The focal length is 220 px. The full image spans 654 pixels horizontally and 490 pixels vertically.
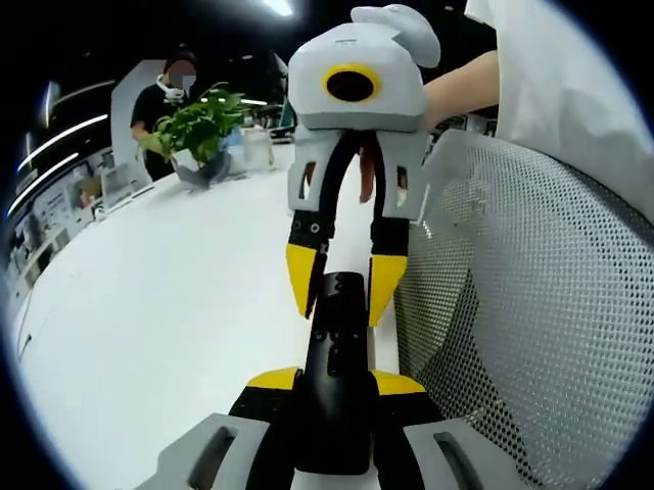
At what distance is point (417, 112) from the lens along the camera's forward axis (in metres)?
0.09

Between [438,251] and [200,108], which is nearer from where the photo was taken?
[438,251]

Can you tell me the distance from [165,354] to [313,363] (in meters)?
0.13

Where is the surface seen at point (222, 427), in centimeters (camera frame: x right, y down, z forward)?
(-3.8, 5.3, 4.7)

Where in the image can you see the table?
(153, 306)

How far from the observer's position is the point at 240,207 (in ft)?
1.16

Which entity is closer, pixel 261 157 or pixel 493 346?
pixel 493 346

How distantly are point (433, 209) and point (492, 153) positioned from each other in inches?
3.74

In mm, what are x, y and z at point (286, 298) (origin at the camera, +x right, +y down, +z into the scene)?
(-45, 29, 182)

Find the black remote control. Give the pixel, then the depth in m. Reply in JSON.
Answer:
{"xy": [335, 378], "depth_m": 0.104}

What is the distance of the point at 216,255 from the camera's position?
0.758 feet

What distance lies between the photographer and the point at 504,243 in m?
0.13

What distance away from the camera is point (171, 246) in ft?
0.82

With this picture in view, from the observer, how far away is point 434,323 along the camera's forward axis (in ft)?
0.57

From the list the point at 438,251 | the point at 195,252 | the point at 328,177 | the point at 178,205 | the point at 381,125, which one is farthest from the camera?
the point at 178,205

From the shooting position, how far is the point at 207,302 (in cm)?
17.1

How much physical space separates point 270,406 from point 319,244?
0.306 feet

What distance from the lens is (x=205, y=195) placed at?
0.43m

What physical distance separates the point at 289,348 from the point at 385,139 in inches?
6.00

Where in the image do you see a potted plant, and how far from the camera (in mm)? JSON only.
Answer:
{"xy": [199, 127], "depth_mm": 425}
